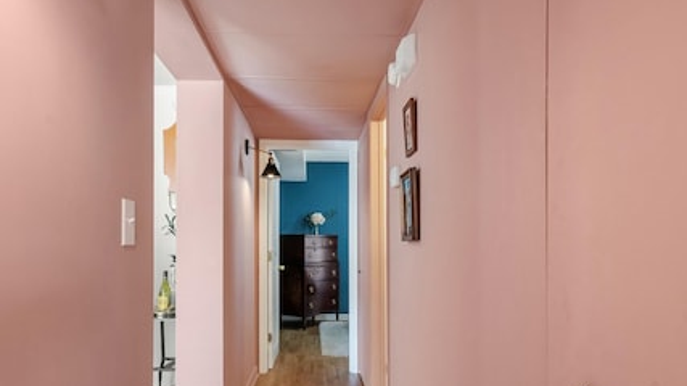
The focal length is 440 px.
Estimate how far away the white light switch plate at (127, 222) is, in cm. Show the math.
Edge pixels: (128, 198), (128, 247)
Real size ≈ 13.5 cm
Apparent size = 247 − 198 = 49 px
Depth = focal length × real size ÷ apparent size = 440 × 13.5 ÷ 49 = 121.2 cm
